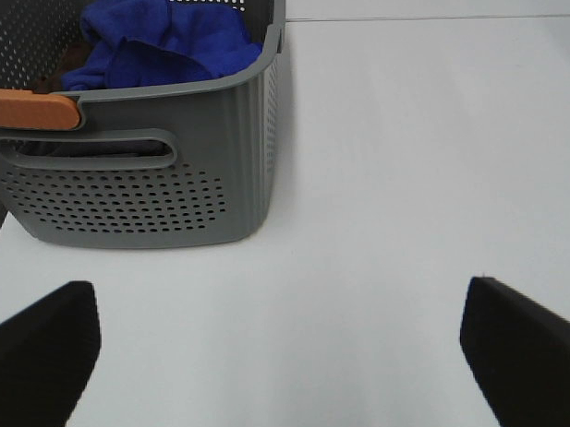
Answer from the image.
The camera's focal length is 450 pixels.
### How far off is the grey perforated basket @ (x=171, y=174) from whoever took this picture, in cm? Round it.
That's 34 cm.

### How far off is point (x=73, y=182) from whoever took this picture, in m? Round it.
Close to 0.34 m.

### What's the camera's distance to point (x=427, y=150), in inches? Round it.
20 in from the camera.

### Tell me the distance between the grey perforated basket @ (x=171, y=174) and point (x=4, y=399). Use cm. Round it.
Roughly 26 cm in a straight line.

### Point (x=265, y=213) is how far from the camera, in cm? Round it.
The camera is 44 cm from point (x=265, y=213).

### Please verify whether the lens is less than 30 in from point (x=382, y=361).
yes

